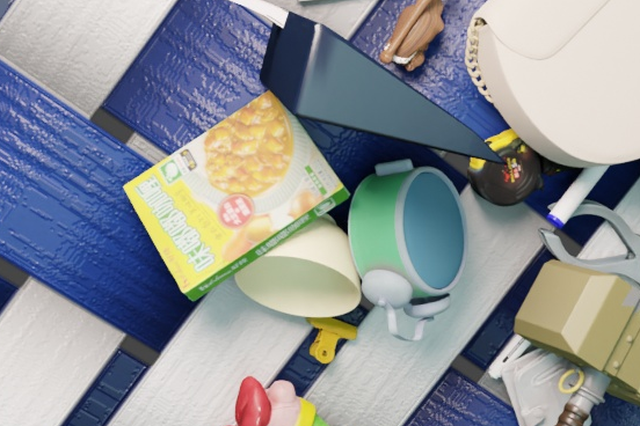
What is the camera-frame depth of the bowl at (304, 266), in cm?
99.8
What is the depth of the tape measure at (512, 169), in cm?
104.4
